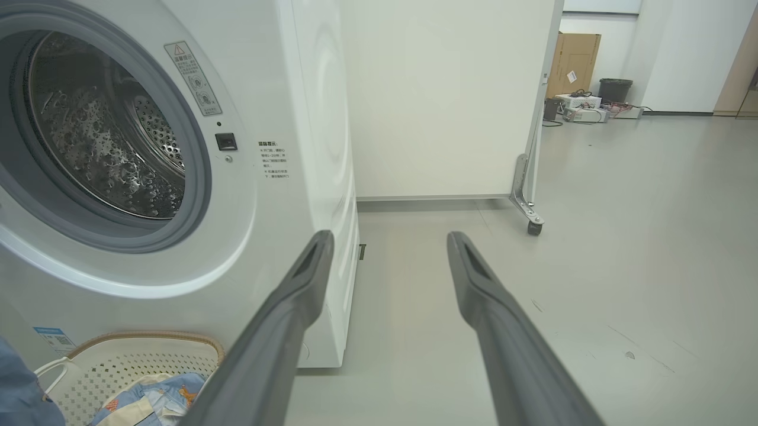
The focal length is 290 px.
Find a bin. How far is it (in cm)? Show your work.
Position in the image: (614, 89)
Edge pixels: (599, 90), (628, 92)
Size in pixels = √((628 - 599)² + (92 - 90)²) = 29 px
Physical size ≈ 24.7 cm
Distance from the camera = focal length · physical size / size in pixels = 290 · 24.7 / 29 = 247.0 cm
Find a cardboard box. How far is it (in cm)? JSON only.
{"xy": [571, 58], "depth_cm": 255.9}
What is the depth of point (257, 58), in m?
0.29
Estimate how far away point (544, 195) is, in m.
1.26
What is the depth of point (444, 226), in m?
1.05
